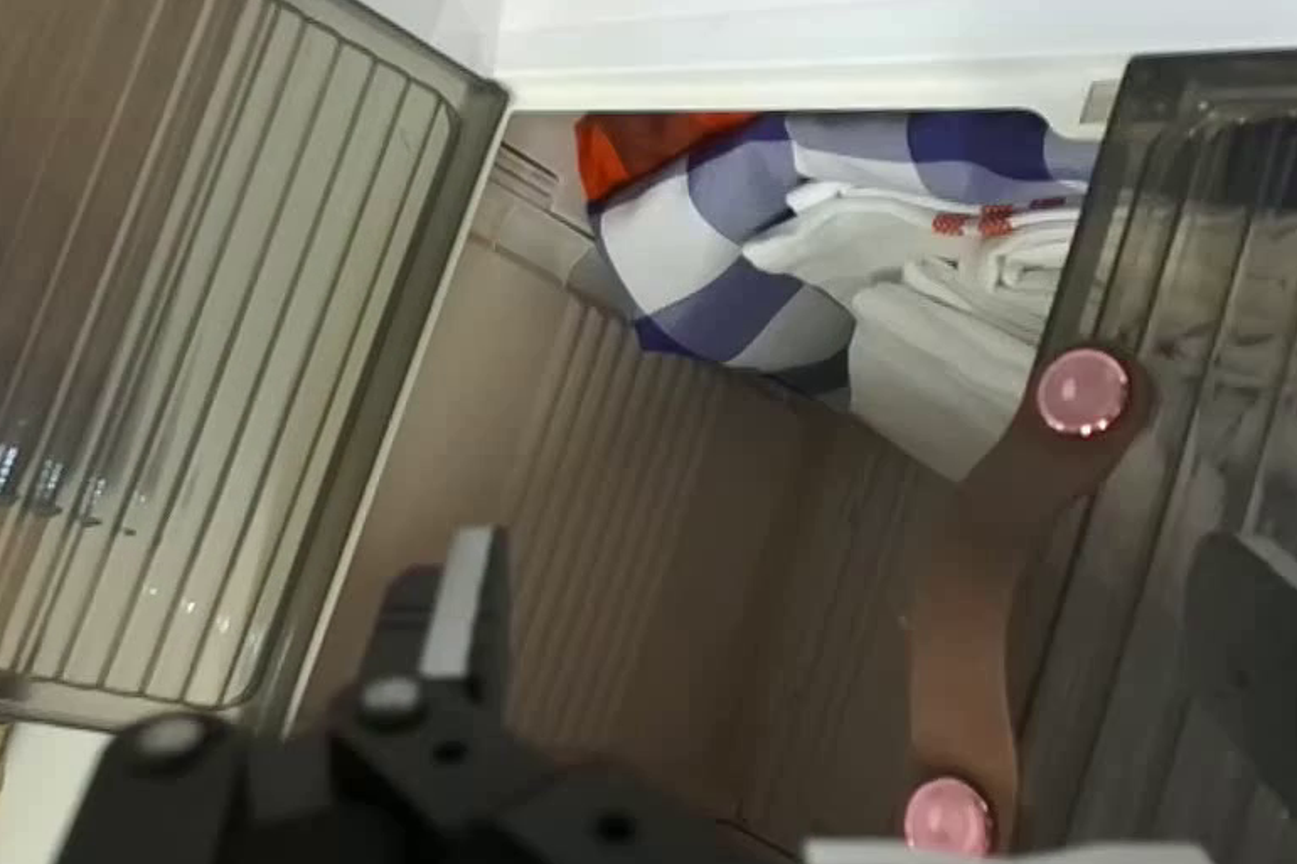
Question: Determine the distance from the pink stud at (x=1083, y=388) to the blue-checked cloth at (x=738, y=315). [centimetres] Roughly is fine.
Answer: 22 centimetres

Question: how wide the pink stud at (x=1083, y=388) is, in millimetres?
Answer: 15 millimetres

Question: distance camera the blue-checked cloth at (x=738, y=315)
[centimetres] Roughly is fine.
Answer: 42 centimetres

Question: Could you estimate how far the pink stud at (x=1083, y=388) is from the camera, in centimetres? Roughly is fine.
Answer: 21 centimetres

